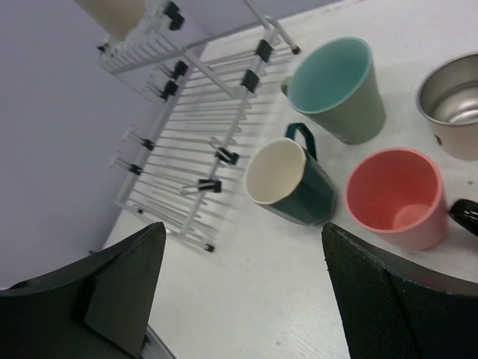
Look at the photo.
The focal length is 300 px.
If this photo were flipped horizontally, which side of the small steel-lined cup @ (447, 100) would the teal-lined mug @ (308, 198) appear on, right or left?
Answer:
right
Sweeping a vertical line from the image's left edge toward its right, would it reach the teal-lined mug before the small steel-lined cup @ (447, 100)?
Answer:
yes
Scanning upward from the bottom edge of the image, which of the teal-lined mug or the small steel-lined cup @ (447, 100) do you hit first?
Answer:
the teal-lined mug
